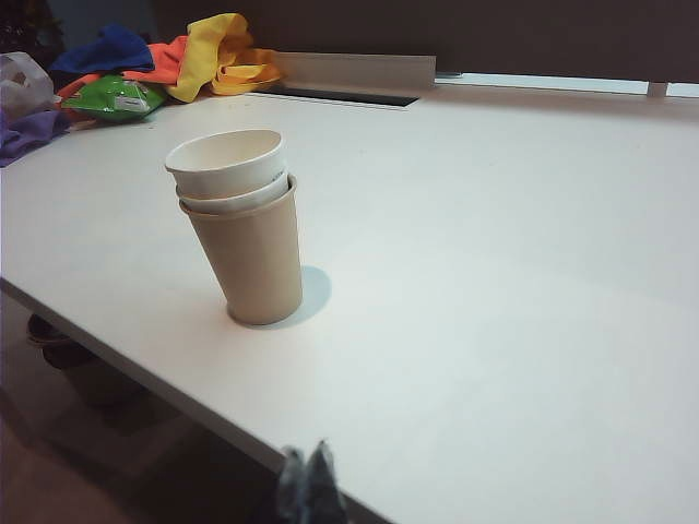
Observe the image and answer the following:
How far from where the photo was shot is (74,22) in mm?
2718

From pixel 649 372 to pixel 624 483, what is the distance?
7.7cm

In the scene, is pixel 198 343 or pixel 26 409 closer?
pixel 198 343

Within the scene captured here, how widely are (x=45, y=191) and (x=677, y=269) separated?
683 millimetres

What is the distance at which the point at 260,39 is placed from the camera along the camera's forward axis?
1032mm

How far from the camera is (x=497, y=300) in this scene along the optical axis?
1.138 ft

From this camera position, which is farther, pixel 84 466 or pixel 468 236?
pixel 84 466

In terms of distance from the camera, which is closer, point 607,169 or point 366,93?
point 607,169

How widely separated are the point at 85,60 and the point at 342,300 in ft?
2.648

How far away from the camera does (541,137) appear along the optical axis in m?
0.602

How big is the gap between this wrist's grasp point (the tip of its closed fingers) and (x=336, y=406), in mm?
191

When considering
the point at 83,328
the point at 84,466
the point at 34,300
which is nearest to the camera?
the point at 83,328

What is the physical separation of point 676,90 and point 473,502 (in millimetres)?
685

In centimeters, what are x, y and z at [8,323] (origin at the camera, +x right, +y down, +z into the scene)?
(-109.8, 20.0, 157.4)

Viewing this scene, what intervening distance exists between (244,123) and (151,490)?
761mm

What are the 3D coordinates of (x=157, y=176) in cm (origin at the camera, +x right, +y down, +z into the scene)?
(-25.0, -10.6, 63.0)

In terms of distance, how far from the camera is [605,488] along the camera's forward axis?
22.5 cm

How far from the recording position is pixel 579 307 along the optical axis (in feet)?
1.089

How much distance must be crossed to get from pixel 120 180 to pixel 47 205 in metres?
0.086

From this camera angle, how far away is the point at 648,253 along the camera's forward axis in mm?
375

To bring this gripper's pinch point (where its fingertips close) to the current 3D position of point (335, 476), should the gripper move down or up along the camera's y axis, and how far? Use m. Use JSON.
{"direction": "down", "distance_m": 0.069}

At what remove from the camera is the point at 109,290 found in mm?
413

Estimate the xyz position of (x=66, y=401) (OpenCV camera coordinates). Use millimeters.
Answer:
(-734, 357, 1264)

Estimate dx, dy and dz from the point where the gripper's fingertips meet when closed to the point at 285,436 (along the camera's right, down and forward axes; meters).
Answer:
(-0.029, 0.057, 0.172)

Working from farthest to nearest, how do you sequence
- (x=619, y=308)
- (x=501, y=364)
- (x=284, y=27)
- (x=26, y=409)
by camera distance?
(x=26, y=409) > (x=284, y=27) > (x=619, y=308) > (x=501, y=364)

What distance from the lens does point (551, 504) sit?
22.1cm

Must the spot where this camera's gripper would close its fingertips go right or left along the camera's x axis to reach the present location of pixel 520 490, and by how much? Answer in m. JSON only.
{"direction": "right", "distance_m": 0.084}
